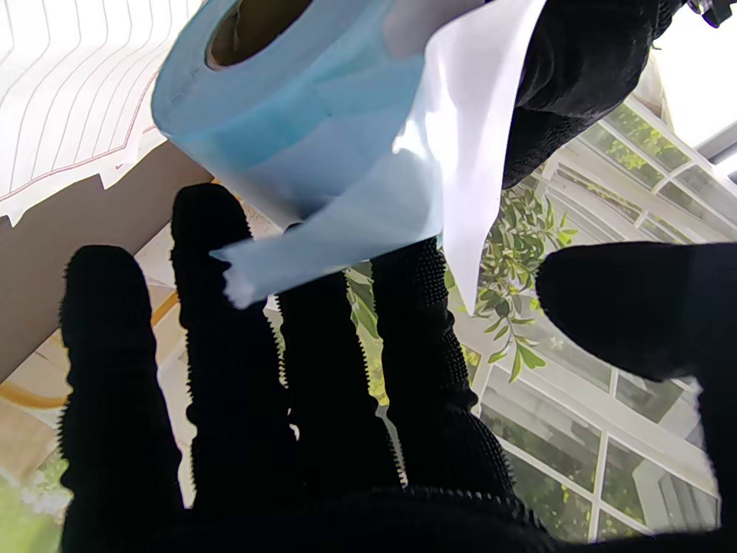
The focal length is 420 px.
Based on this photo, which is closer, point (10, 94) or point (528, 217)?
point (10, 94)

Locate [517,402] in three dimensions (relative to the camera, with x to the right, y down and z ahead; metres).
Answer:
(0.192, 0.164, 0.570)

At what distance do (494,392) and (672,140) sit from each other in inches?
35.97

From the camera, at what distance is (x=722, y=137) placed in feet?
11.761

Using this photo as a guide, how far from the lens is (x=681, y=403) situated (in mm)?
732

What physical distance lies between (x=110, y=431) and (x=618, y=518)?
643 millimetres

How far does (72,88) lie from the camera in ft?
0.688

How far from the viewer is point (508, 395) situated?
1.863 ft

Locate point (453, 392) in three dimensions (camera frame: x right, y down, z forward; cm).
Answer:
(2.1, 2.8, 10.6)

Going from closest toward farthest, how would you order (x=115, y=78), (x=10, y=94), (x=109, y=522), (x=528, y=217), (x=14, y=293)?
(x=109, y=522) < (x=10, y=94) < (x=115, y=78) < (x=14, y=293) < (x=528, y=217)

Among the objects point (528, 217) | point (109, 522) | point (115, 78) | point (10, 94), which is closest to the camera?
point (109, 522)

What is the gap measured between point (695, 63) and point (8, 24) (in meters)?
4.124

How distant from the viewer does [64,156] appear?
0.241 m

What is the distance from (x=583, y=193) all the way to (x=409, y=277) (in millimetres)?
981

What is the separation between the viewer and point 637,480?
1.971 feet

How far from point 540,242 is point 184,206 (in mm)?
775

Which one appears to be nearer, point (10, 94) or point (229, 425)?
point (229, 425)

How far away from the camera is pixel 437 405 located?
104 millimetres

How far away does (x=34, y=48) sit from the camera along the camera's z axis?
0.560ft

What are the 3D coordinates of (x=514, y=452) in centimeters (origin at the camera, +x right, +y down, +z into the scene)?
(17.7, 21.4, 53.3)

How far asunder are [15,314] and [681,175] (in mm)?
1378

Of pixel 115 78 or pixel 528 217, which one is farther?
pixel 528 217

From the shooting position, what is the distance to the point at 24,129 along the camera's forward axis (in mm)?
197
